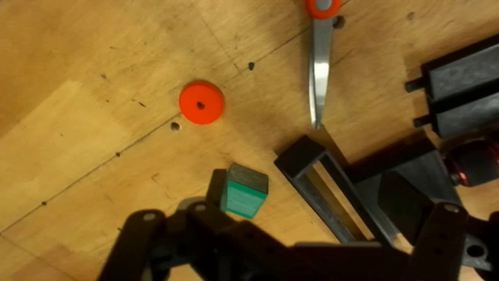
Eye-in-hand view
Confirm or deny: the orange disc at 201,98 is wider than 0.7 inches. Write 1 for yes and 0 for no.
1
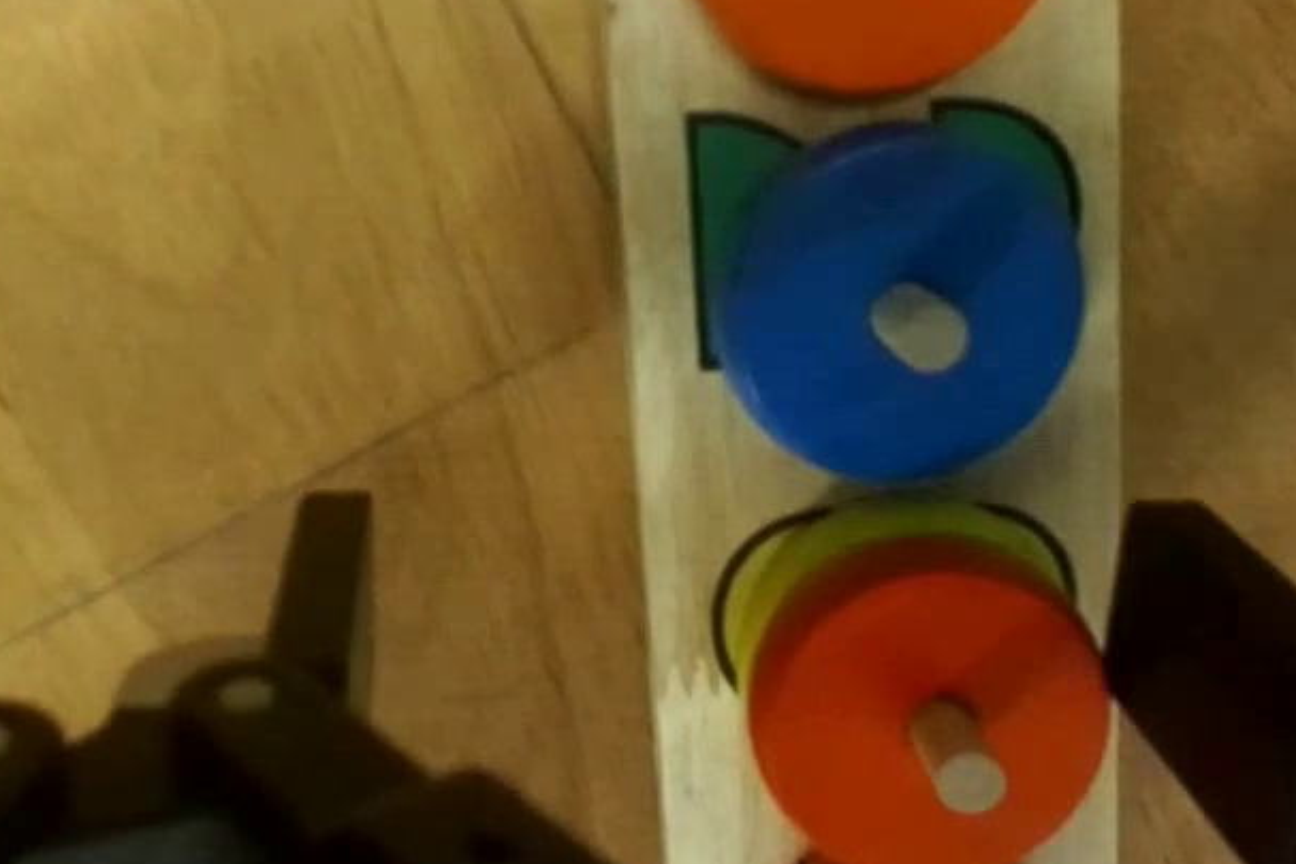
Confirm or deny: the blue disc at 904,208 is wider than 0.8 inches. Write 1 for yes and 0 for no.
1
